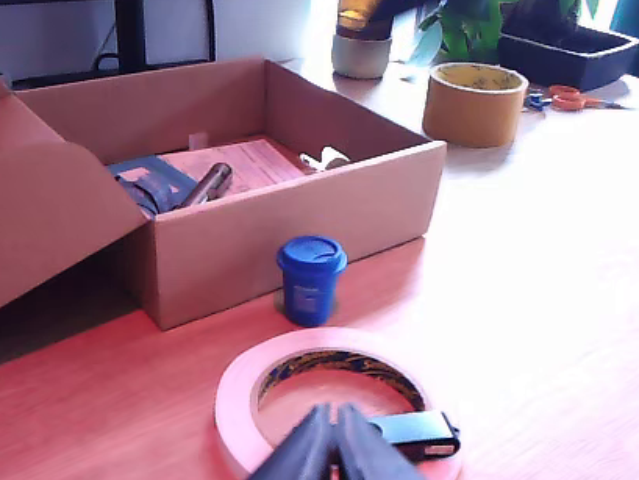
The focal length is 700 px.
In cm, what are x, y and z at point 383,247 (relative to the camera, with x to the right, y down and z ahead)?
(4.1, 0.5, 45.7)

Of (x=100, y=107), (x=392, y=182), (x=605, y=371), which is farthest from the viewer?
(x=100, y=107)

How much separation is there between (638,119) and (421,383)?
0.52 meters

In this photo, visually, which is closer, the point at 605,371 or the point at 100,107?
the point at 605,371

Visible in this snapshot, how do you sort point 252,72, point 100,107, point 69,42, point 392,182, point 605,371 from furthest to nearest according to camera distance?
point 69,42 → point 252,72 → point 100,107 → point 392,182 → point 605,371

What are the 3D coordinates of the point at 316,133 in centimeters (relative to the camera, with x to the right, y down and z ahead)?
(-0.3, -8.4, 56.5)

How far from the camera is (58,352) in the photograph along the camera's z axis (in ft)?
1.15

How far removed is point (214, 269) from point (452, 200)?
9.09 inches

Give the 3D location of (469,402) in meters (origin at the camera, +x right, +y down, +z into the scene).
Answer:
(0.073, 0.080, 0.342)

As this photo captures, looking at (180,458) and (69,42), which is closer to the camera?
(180,458)

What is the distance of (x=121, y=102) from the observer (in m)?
0.53

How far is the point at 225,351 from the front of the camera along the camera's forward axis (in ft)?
1.19

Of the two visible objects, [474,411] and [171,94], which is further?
[171,94]

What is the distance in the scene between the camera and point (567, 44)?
831mm

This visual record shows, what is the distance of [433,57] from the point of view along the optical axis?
33.46 inches

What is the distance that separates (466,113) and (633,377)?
31.9 cm

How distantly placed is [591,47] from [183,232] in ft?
2.15

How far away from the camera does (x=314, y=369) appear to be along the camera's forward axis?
13.77 inches

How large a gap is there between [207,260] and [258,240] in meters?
0.03

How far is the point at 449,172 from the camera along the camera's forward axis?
58.1 centimetres

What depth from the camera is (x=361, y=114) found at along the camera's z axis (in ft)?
1.69

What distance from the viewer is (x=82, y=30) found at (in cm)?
72.8

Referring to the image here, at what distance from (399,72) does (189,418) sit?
602 millimetres
